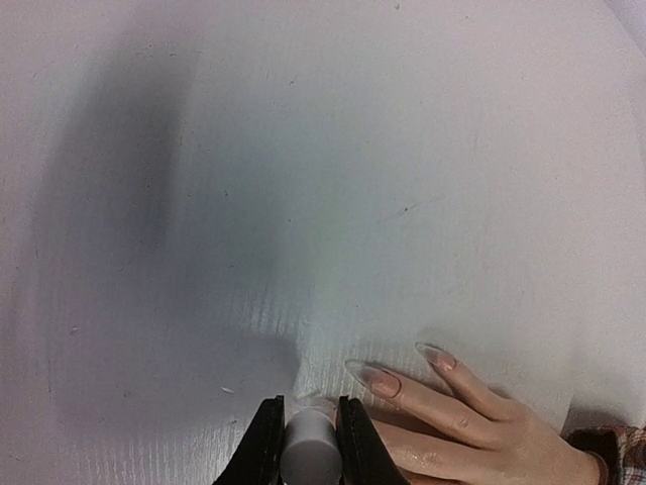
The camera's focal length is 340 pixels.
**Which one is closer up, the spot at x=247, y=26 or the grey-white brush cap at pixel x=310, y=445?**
the grey-white brush cap at pixel x=310, y=445

